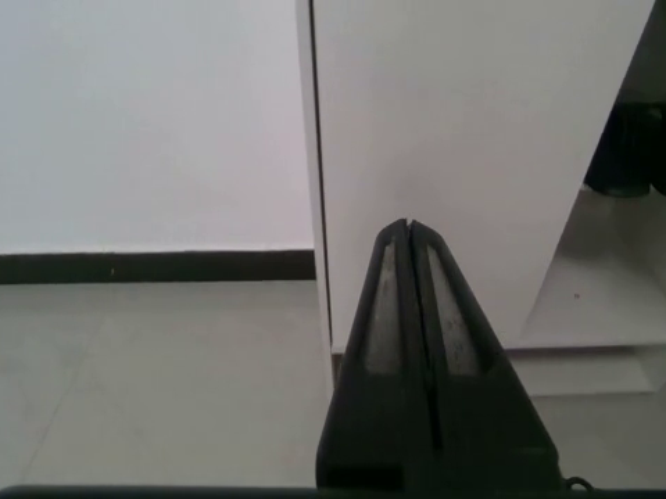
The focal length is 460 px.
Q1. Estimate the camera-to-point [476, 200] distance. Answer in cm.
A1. 46.6 centimeters.

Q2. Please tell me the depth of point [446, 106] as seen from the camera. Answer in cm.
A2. 39.8 centimeters.

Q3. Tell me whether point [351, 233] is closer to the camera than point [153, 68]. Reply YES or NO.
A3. YES.

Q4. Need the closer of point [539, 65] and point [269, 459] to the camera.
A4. Point [539, 65].

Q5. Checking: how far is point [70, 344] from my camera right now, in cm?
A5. 86.5 centimeters.

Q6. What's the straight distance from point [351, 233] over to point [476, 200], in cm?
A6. 13.6 centimeters.

